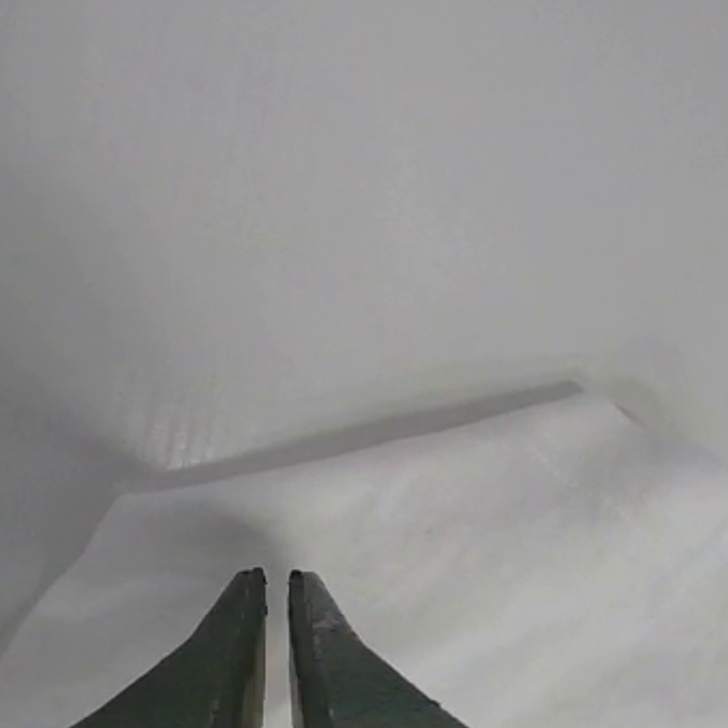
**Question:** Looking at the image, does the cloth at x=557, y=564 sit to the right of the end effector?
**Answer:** yep

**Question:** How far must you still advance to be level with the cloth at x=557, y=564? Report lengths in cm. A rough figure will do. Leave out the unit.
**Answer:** 3

